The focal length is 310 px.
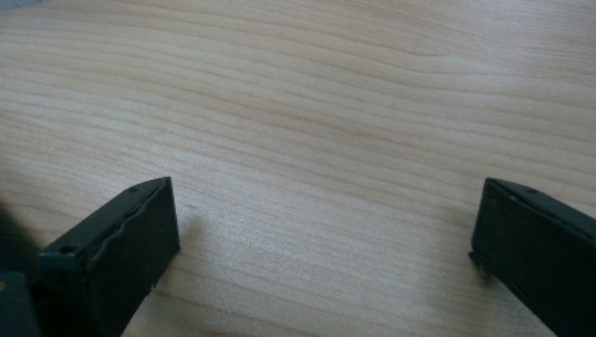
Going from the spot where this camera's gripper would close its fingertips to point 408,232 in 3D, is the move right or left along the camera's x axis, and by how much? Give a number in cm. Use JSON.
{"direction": "right", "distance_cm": 2.6}

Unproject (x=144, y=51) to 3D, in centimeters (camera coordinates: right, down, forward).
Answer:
(-6.7, -5.2, 13.4)

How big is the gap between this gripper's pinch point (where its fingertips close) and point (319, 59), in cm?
5.6

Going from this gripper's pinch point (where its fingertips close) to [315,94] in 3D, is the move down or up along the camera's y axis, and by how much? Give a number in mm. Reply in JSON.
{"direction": "up", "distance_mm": 36}

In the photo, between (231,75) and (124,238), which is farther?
(231,75)

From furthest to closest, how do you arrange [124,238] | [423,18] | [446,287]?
[423,18] > [446,287] > [124,238]

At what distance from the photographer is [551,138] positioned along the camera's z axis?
0.367ft

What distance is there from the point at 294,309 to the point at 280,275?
0.40 inches

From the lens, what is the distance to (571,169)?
106 mm

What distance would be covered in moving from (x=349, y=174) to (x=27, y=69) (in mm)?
142

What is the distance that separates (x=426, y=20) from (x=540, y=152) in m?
0.076

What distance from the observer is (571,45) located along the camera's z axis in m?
0.133

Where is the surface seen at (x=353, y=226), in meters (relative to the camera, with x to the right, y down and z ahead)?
(0.018, 0.019, 0.098)

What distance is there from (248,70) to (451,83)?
84mm

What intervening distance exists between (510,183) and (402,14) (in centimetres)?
10.2

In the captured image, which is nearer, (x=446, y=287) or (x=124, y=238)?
(x=124, y=238)

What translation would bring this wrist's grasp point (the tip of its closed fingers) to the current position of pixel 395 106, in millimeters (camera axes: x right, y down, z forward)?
(29, -31, 7)

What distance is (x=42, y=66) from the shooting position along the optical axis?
5.11 inches

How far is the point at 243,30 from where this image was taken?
13.9 centimetres

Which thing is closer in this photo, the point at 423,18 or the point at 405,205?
the point at 405,205

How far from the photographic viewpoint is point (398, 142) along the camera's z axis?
111 millimetres

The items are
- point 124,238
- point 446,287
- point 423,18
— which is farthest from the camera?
point 423,18

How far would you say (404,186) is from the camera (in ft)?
0.340

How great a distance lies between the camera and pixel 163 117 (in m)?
0.117

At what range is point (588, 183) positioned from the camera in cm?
10.4

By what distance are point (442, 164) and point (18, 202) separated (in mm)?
145

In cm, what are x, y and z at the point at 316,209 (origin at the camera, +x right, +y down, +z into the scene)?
(0.6, 1.4, 10.0)
